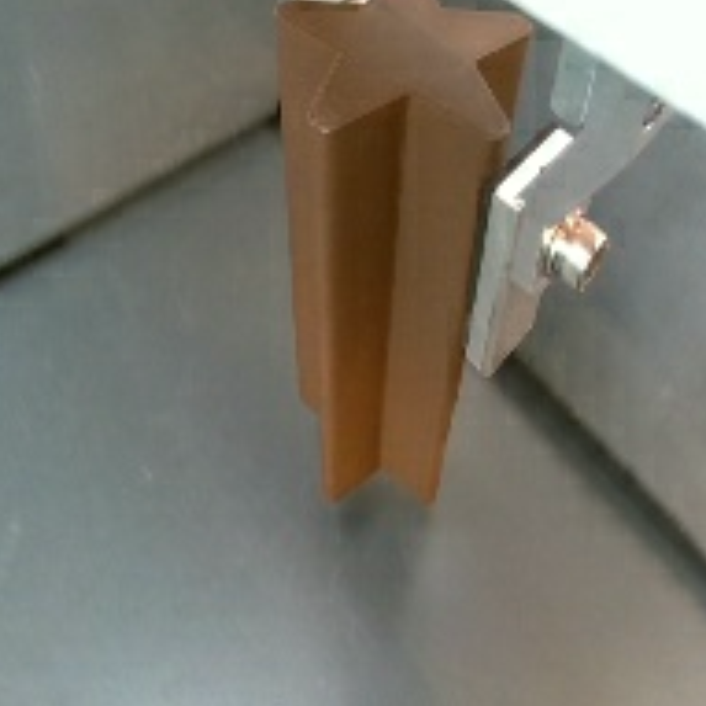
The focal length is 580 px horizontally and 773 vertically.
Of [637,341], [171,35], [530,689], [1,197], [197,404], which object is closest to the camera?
[530,689]

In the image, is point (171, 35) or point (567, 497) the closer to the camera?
point (567, 497)

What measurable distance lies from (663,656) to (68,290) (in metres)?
0.25

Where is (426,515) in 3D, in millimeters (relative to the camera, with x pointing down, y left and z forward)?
(44, -27, 206)

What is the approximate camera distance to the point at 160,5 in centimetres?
27.4

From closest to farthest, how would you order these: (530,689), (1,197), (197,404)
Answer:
(530,689) < (197,404) < (1,197)

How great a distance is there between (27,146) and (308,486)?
0.539 ft

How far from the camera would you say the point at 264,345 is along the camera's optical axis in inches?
9.49

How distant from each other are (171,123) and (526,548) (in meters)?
0.21

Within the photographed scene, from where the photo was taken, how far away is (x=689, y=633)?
0.19 metres

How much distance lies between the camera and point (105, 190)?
0.27 m

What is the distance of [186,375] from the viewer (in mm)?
232

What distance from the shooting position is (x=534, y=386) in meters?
0.24

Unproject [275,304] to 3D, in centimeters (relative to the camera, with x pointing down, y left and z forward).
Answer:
(-1.5, 3.3, 25.2)

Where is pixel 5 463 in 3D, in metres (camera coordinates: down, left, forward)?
(0.030, 0.125, 0.211)

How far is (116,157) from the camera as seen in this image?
0.27 metres

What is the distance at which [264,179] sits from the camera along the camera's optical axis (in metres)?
0.29

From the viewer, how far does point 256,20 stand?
0.979 ft

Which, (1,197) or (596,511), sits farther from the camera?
(1,197)

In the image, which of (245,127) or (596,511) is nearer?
(596,511)

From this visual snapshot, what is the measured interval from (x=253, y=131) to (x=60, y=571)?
7.34 inches

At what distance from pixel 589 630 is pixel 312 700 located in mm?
93

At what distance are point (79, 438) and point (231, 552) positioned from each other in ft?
0.23
